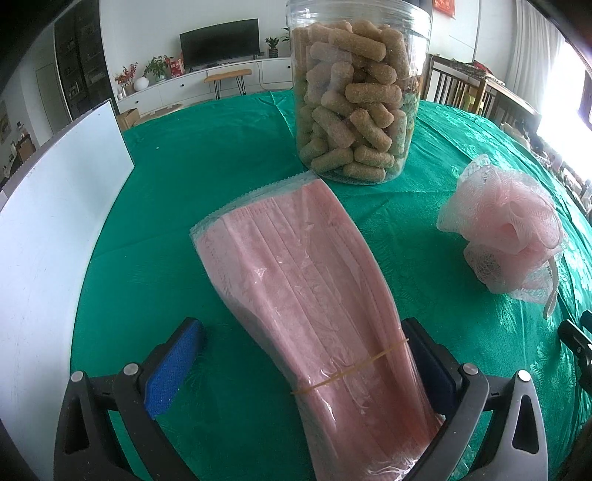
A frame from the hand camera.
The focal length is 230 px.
Estimate the distance that separates the spot at pixel (146, 289) and the spot at pixel (199, 183). [centimeters] Just the number.
10.9
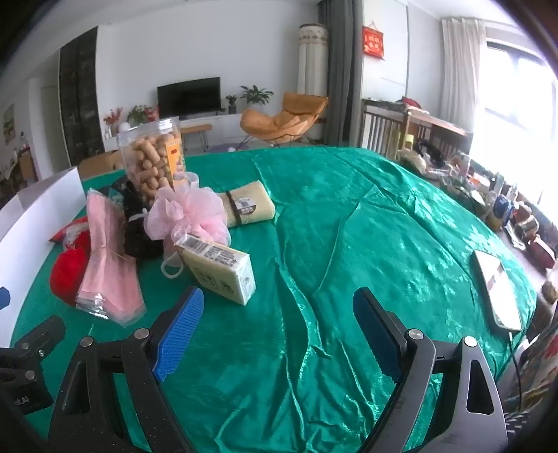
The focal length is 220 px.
Estimate the distance that separates the spot at pixel (173, 132) and the spot at pixel (234, 337). [centimeters] Just the number.
29.0
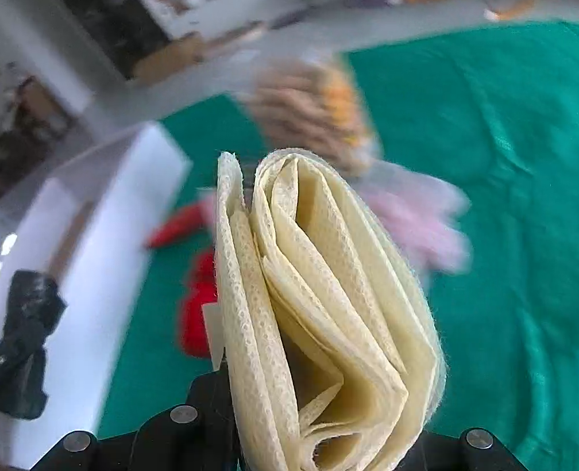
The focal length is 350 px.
Estimate the distance that separates the spot at pixel (149, 439) and the spot at pixel (345, 6). [centimeters] Just the number.
268.2
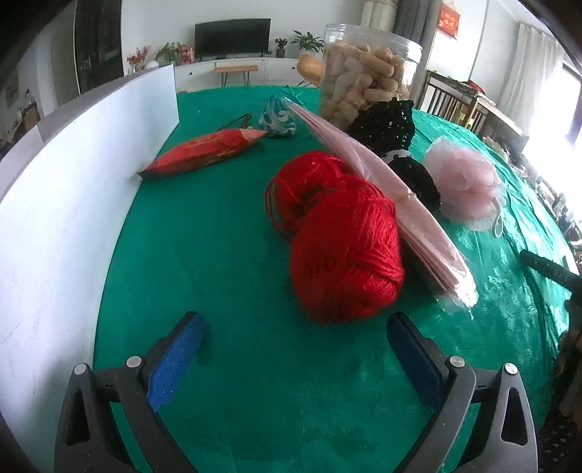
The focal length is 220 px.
Estimate the distance that separates the spot at pixel (165, 138) and the spot at pixel (458, 229). [centimeters] Just the number.
37.7
